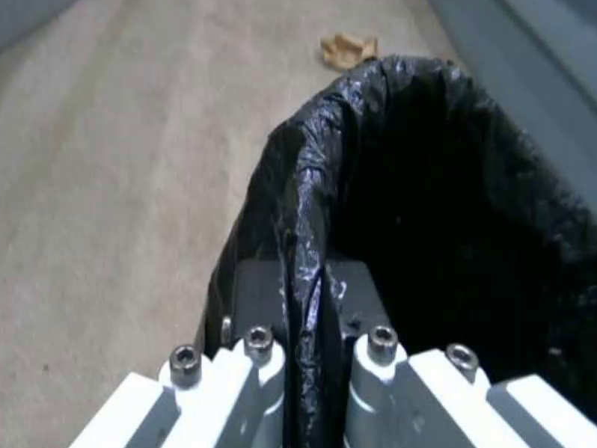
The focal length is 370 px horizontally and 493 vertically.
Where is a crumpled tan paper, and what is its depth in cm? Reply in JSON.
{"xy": [350, 48], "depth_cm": 100.9}
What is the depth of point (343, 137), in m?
0.156
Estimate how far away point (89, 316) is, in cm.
48.8
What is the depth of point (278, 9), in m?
1.188
